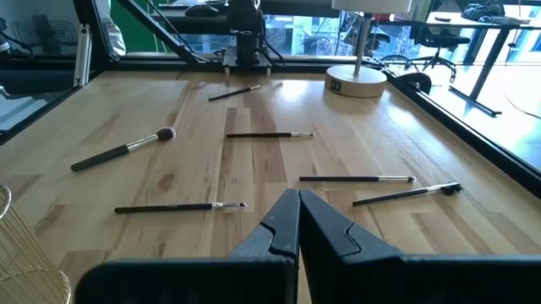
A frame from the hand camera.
Give the depth of the point at column 296, row 214 relative to the camera. (in centimetres) Tell me briefly.
=> Roughly 8.1cm from the viewpoint.
How far is the point at column 456, row 230 from where the picture was taken in centimetres? Answer in a sentence.
=> The camera is 29.7cm from the point at column 456, row 230.
Let me know the depth of the point at column 13, row 226. (in centimetres) Answer in a sentence.
=> I'd say 18.2cm.
How far into the scene is the point at column 166, row 166, counting from the camera in centimetres? Tell me briefly.
=> 37.0cm, roughly.
In this picture, how far from the camera is the point at column 513, row 97 in centimetres? Answer in a sentence.
=> The camera is 295.8cm from the point at column 513, row 97.
So how far away from us is the point at column 177, row 107 in this picture in centimetres? Tell me briefly.
=> Estimated at 52.4cm.
distance camera the point at column 494, row 171
(in centimetres) Tell me briefly.
=> 39.6cm, roughly.
